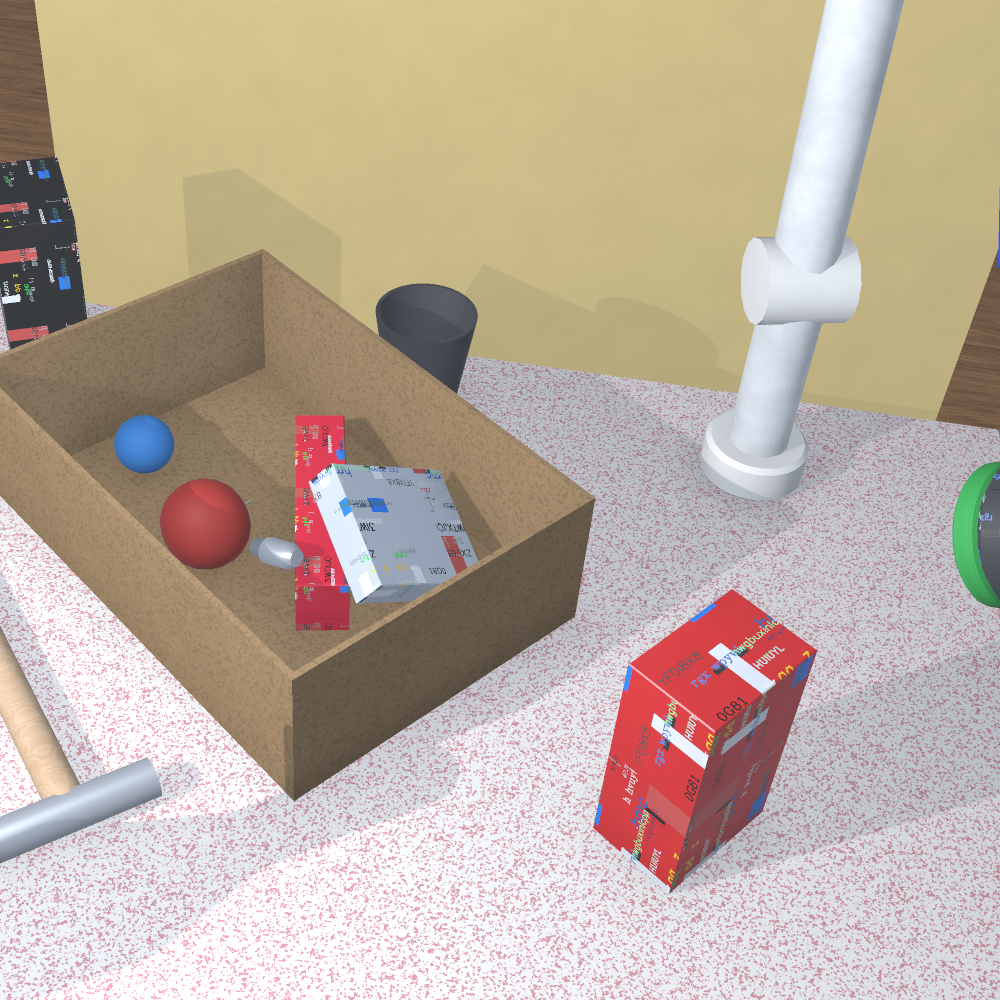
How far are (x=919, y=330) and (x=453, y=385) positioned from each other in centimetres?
53.8

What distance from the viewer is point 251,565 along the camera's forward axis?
1110mm

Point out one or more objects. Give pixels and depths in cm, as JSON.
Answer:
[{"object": "box", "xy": [392, 529], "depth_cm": 104.1}, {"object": "ball", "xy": [144, 444], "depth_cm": 114.4}]

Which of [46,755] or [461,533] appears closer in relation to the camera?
[46,755]

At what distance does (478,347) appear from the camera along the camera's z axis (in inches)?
62.52

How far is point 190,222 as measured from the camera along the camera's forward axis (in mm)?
1525

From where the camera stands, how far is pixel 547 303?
1.540 m

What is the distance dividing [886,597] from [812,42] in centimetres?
51.3

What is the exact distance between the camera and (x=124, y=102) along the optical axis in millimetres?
1442

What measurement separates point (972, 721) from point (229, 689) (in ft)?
1.716

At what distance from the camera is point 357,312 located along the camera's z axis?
5.171 ft

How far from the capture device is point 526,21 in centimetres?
133.9

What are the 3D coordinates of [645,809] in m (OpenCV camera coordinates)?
(0.089, 0.190, 0.910)

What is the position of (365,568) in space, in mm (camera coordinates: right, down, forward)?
(-91, 47, 1010)

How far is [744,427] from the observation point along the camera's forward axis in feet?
3.912

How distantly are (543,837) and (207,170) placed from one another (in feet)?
2.695

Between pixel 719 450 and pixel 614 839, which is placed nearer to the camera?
pixel 614 839

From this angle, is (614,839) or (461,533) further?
(461,533)
